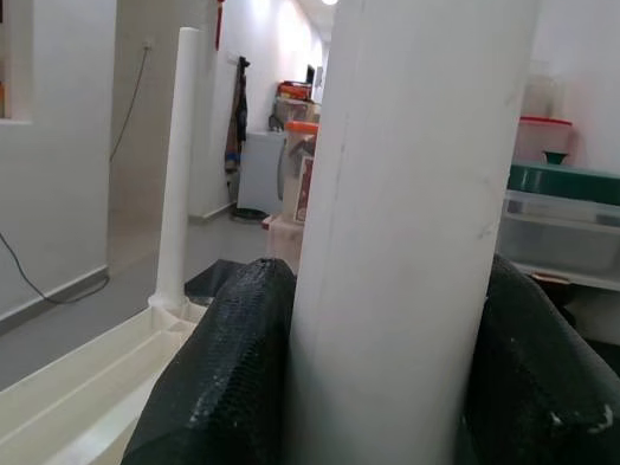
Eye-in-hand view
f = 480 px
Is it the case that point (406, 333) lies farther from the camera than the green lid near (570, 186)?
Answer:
no
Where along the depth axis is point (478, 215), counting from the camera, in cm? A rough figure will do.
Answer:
about 7 cm
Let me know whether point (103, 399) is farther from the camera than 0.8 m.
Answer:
no
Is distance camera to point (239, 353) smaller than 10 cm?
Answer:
yes
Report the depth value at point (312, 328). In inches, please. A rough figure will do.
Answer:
about 3 in
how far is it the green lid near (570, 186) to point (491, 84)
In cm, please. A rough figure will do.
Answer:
about 97 cm
